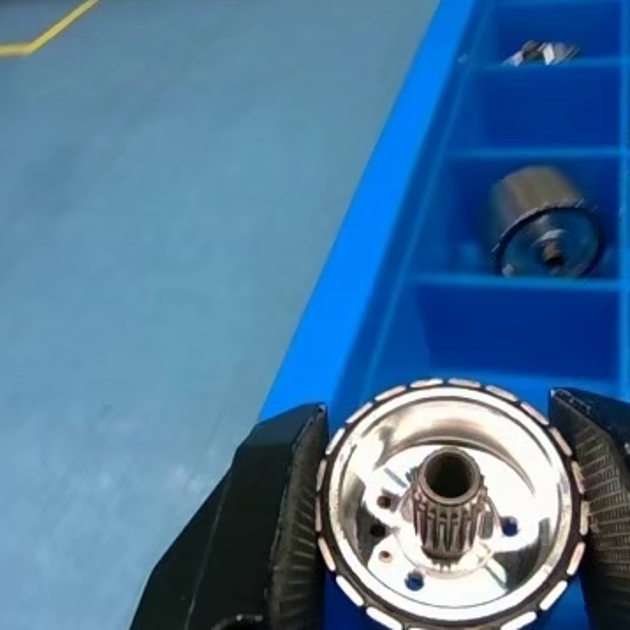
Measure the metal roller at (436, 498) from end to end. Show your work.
True span ≈ 3.5 cm
Edges: (356, 412), (543, 613)
Span in the image = √((543 - 356)² + (613 - 412)²) = 275 px
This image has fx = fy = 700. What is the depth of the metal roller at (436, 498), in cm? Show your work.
Distance = focal length · true span / span in the image = 700 · 3.5 / 275 = 8.9 cm
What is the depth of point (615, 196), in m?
0.201
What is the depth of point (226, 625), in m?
0.063
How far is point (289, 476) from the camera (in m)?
0.081
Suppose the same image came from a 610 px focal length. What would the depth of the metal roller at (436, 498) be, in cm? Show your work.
Distance = focal length · true span / span in the image = 610 · 3.5 / 275 = 7.8 cm
